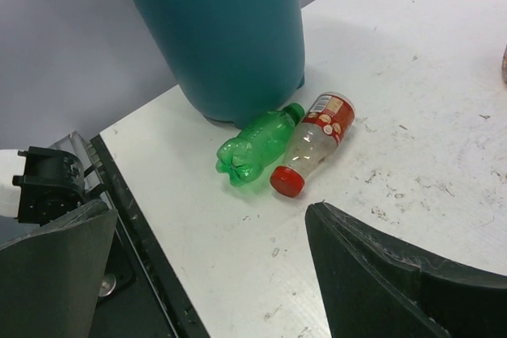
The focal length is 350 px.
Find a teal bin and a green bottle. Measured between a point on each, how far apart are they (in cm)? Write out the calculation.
Teal bin: at (220, 14), depth ≈ 40.2 cm
Green bottle: at (251, 151), depth ≈ 43.6 cm
Gap in the image plane ≈ 15.9 cm
Depth gap = 43.6 − 40.2 = 3.4 cm
Total distance = √(gap in the image plane² + depth gap²) = √(15.9² + 3.4²) = 16.3 cm
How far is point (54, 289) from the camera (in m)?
0.095
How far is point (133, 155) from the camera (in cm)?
60.1
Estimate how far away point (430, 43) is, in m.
0.554
